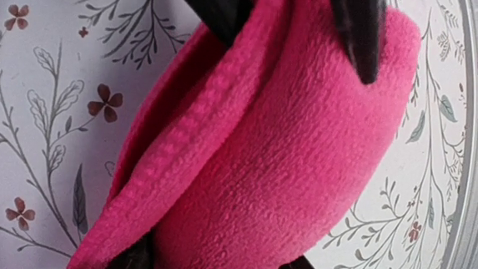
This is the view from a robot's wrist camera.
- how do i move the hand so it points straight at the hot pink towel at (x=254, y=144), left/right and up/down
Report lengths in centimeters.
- right by 1.0cm, then up by 5.1cm
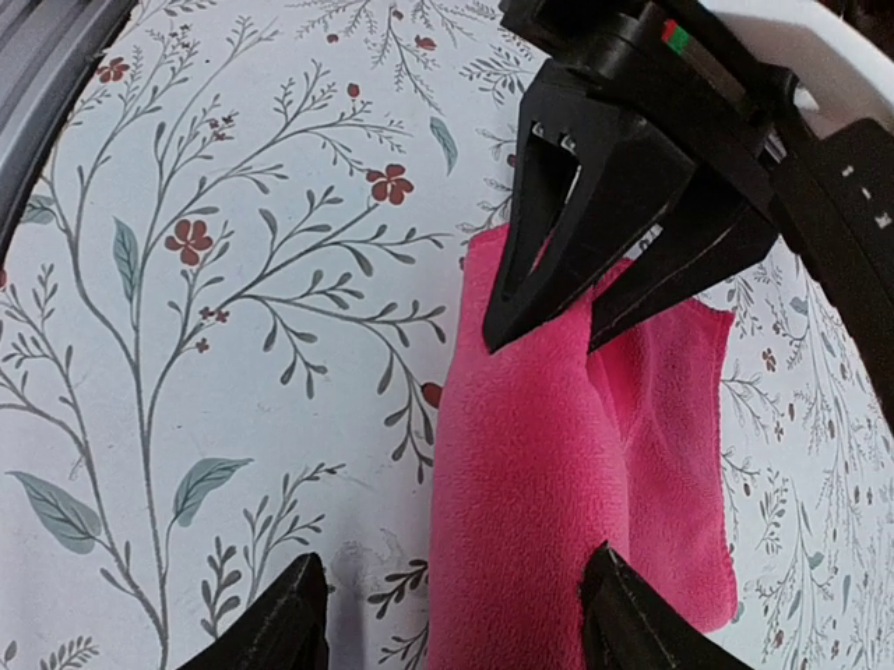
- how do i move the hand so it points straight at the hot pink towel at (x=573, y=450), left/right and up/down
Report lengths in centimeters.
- right by 2.8cm, then up by 1.6cm
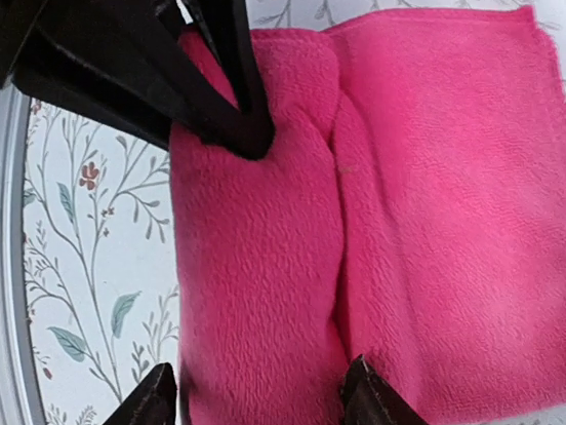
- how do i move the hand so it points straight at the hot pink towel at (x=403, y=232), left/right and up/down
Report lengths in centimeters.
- right by 5.0cm, then up by 2.9cm
